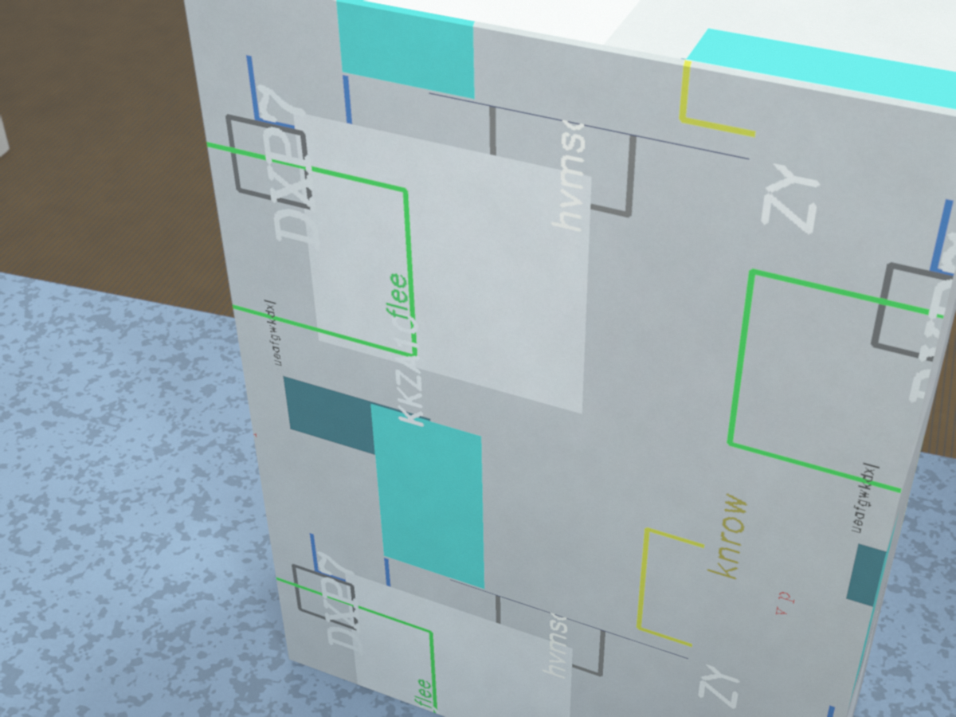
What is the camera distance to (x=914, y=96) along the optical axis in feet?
0.783

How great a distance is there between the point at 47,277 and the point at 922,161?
1.773 m

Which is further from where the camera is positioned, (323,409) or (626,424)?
(323,409)

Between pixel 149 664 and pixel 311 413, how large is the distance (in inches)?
4.83

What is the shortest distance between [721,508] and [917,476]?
0.198 metres

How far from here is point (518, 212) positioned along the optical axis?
28.6 cm

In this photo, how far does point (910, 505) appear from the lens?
472 millimetres

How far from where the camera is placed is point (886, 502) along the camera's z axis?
0.291 m

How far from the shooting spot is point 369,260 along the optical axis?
31.2 cm

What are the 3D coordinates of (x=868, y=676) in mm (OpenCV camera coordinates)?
(117, 95, 417)

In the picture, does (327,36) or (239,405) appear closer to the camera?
(327,36)

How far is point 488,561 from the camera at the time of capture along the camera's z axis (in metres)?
0.357

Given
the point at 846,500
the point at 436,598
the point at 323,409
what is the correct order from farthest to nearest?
the point at 436,598 → the point at 323,409 → the point at 846,500

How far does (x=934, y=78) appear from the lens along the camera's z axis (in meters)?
0.244

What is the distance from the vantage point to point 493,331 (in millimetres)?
309

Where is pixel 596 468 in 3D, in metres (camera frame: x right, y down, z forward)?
(0.027, 0.025, 0.321)

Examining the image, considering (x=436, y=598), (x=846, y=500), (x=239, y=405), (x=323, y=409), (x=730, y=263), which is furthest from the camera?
(x=239, y=405)

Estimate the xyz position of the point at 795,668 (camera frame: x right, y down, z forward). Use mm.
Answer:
(76, 74, 332)

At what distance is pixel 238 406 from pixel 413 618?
15.9 cm

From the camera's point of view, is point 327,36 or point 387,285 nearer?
point 327,36

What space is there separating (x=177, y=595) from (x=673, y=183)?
24.9cm

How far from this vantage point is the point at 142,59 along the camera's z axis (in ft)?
7.806
